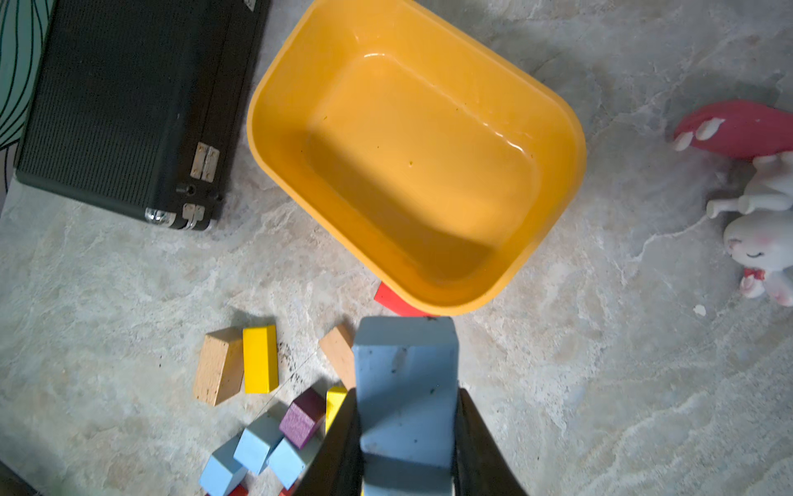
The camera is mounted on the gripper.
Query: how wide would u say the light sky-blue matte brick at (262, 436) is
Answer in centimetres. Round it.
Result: 3 centimeters
